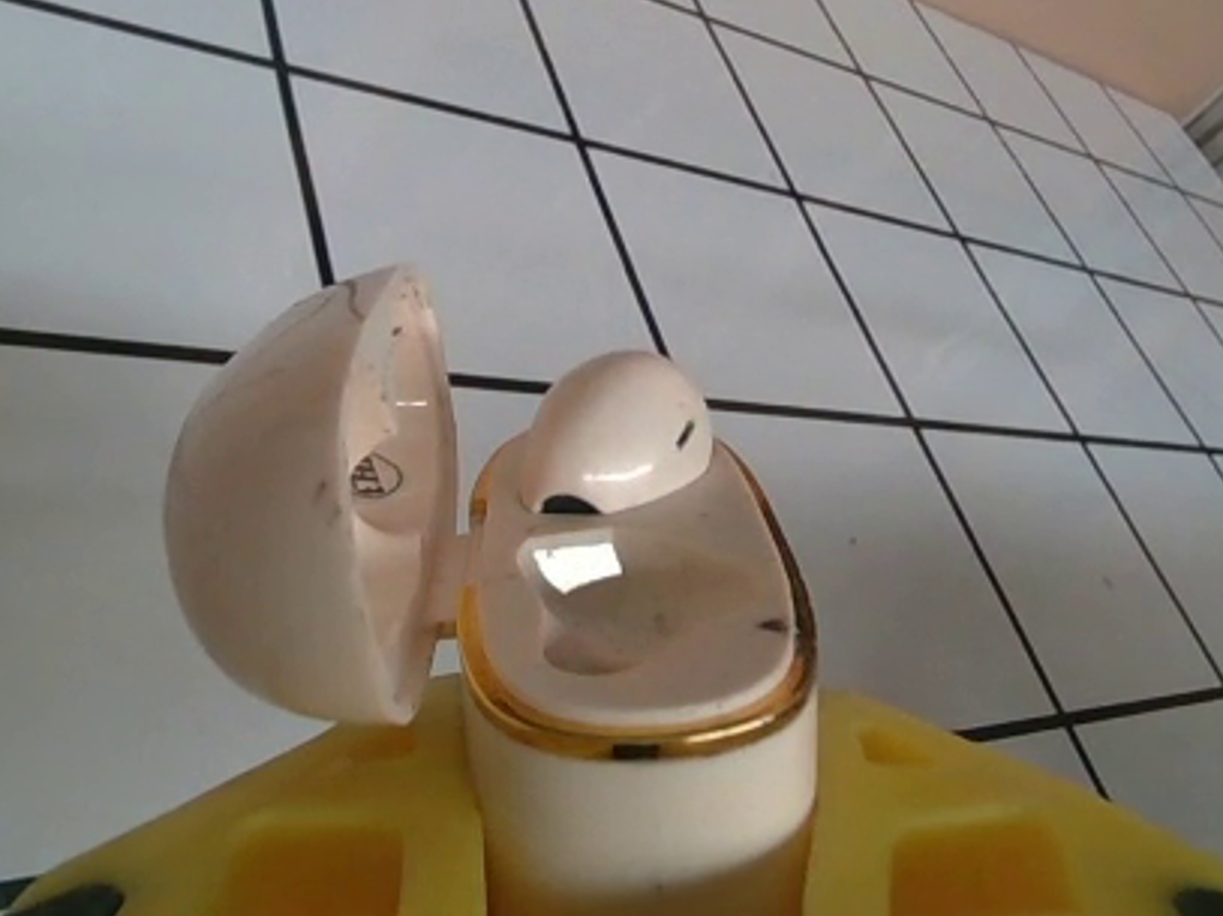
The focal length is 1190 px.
If I put my fingers on the left side of the lid at (317,464), from the camera's view, are they between the lid at (317,464) and the earbud at (623,433)?

No

Left or right: which direction should I push the lid at (317,464) to close its gap with the photo's centre line?

Right

